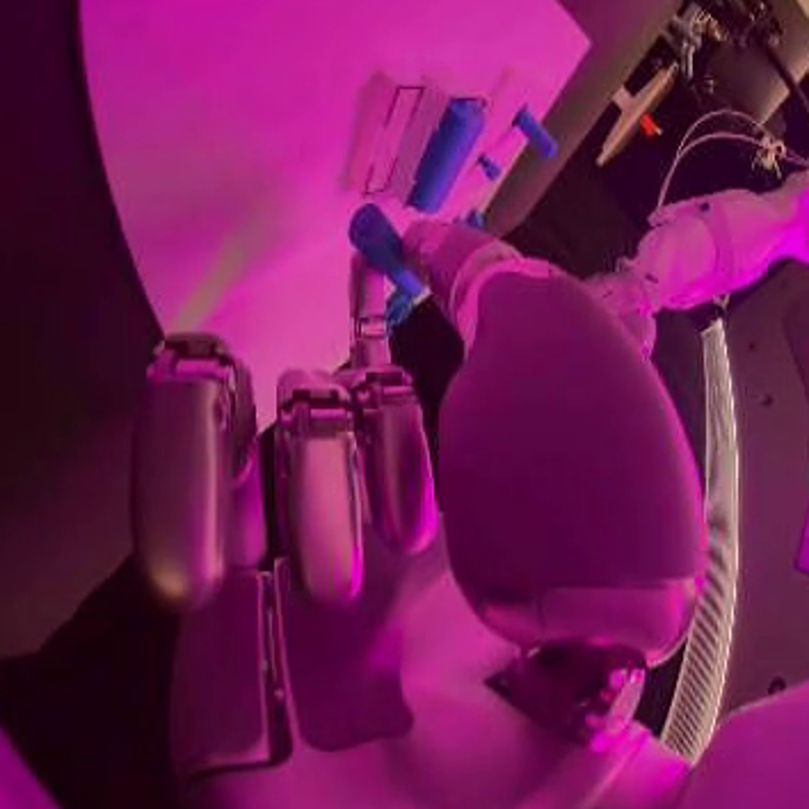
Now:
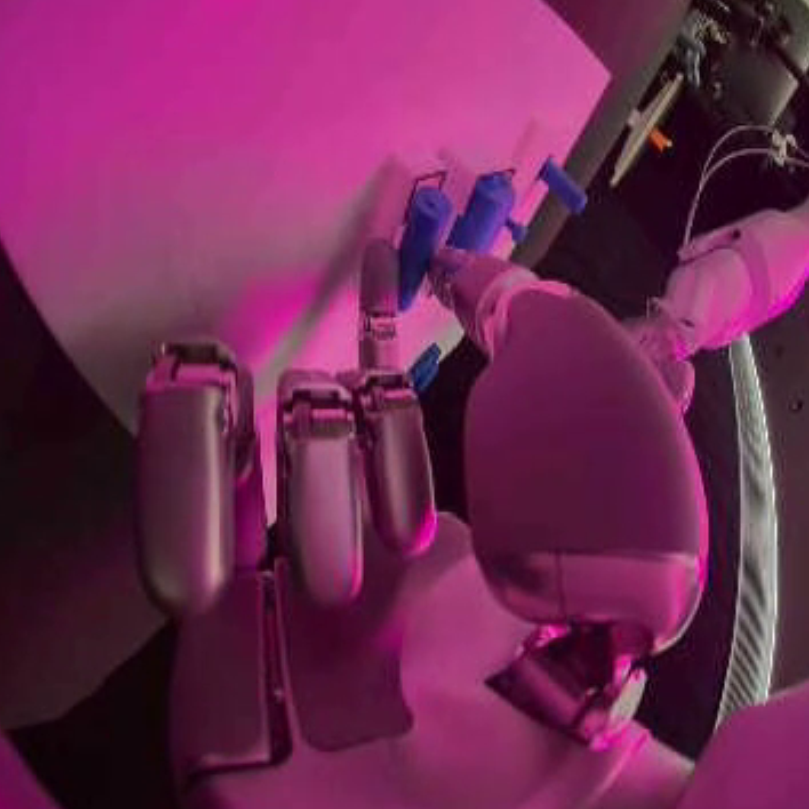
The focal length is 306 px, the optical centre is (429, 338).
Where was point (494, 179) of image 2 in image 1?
[467, 104]
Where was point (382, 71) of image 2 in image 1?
[379, 0]
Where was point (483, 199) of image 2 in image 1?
[455, 119]
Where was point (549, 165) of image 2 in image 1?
[526, 113]
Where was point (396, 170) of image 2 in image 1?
[384, 83]
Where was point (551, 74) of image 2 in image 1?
[528, 28]
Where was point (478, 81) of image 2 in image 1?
[458, 21]
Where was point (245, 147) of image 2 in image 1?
[273, 38]
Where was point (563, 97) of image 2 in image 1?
[540, 52]
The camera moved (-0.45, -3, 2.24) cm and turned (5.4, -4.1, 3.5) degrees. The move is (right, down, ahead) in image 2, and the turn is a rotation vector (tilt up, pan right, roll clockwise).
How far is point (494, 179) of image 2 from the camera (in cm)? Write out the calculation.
Same point in image 1: (467, 104)
Lens distortion: too large to triangulate
Estimated depth ≈ 13.4 cm
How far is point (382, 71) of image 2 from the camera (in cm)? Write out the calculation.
Same point in image 1: (379, 0)
Lens distortion: too large to triangulate
Estimated depth ≈ 7.7 cm
